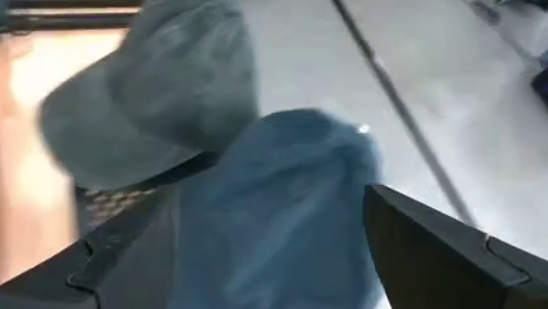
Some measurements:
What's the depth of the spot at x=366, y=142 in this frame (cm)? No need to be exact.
29

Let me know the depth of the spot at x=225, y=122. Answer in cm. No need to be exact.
37

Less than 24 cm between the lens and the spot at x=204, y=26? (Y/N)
N

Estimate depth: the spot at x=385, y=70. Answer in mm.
2227

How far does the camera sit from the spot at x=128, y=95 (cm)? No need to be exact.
38

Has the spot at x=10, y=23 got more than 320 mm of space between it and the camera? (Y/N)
Y

